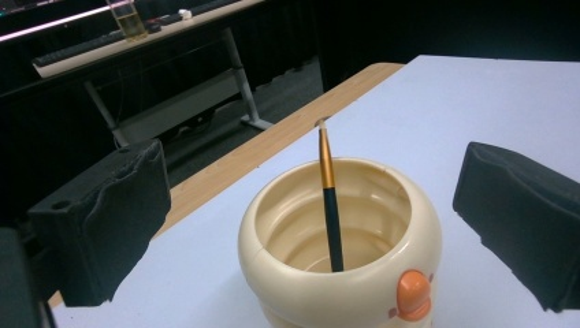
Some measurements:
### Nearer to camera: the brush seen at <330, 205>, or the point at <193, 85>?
the brush seen at <330, 205>

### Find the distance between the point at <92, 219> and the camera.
around 61 millimeters

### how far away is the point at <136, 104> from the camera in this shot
around 1539 millimeters

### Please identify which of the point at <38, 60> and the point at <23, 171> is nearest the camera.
the point at <38, 60>

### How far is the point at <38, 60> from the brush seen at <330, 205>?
around 1325 millimeters

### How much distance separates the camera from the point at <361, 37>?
around 1198 millimeters

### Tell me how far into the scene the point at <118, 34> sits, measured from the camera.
around 1200 millimeters

